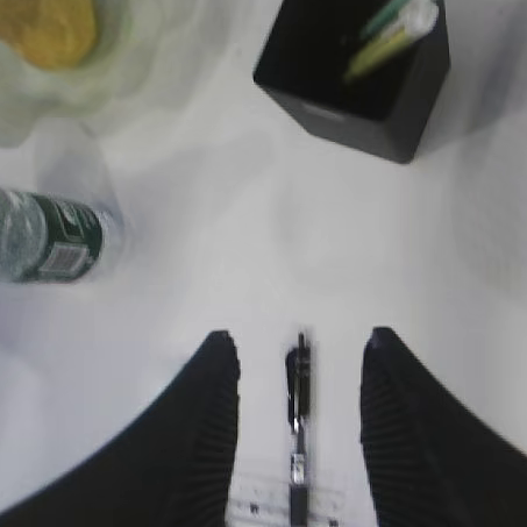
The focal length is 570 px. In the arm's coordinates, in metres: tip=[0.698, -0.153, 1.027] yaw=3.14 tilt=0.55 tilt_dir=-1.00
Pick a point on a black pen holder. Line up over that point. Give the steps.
Black pen holder: pixel (376, 114)
Spot straight below the gripper: (408, 276)
Error right in the picture ≈ -0.006 m
Error up in the picture ≈ 0.081 m
Picture right, in the arm's axes = (cos(yaw), sin(yaw)) = (cos(3.14), sin(3.14)) = (-1.000, 0.002)
Picture up, in the arm's axes = (-sin(yaw), cos(yaw)) = (-0.002, -1.000)
Move = error right × picture right + error up × picture up = -0.006 × (-1.000, 0.002) + 0.081 × (-0.002, -1.000) = (0.006, -0.081) m
New position = tip + move = (0.698, -0.153) + (0.006, -0.081) = (0.704, -0.234) m
Length of the move = √(0.006² + (-0.081)²) = 0.081 m
Lined up before moving (within 0.02 m)? 0.081 ≥ 0.02, so no
